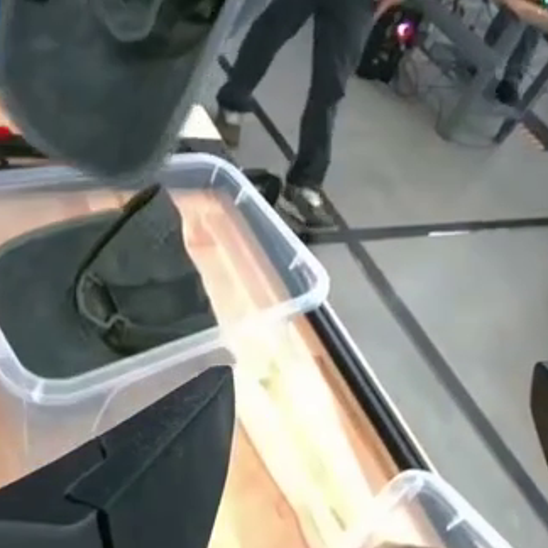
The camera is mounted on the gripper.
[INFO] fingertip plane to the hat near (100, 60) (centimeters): 21.1
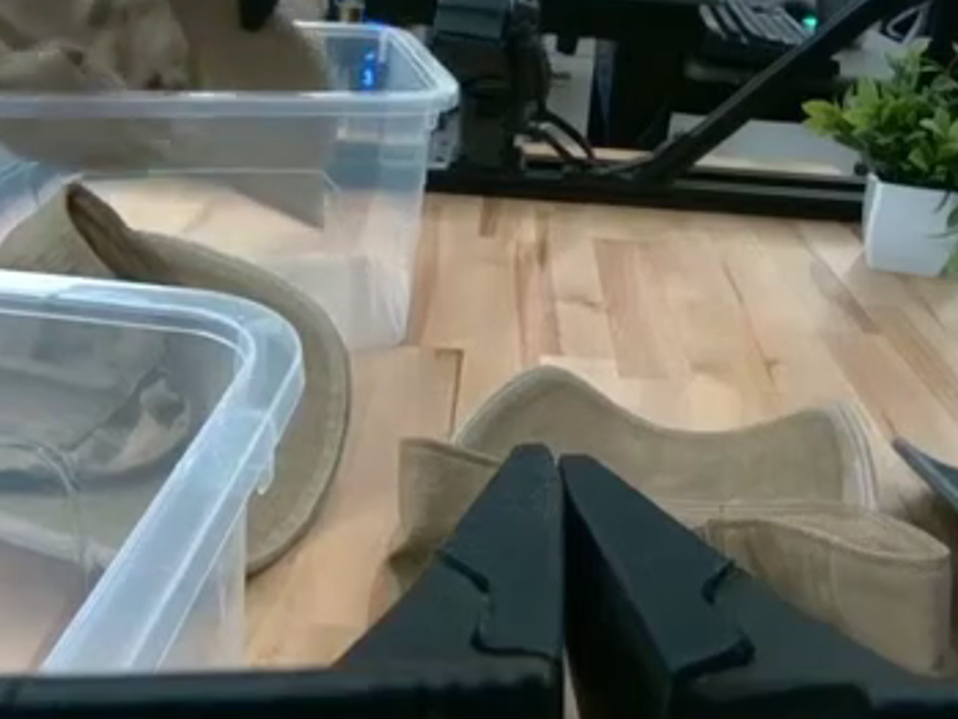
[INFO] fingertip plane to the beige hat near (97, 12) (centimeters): 36.1
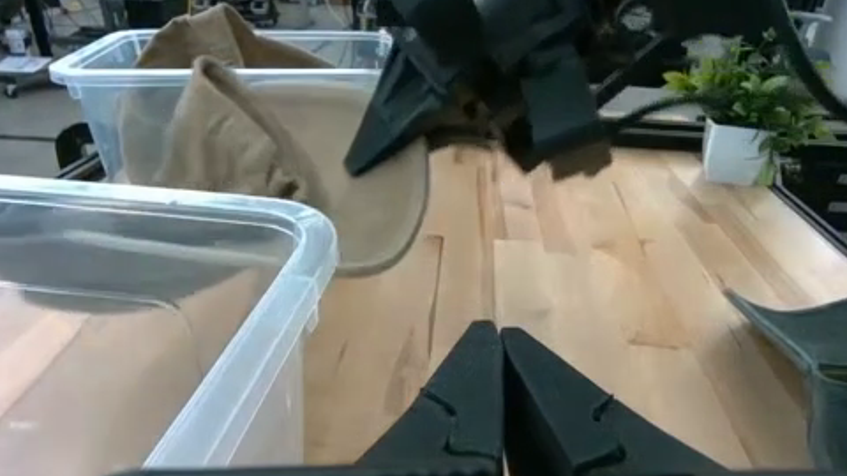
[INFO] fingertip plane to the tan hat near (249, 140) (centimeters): 24.3
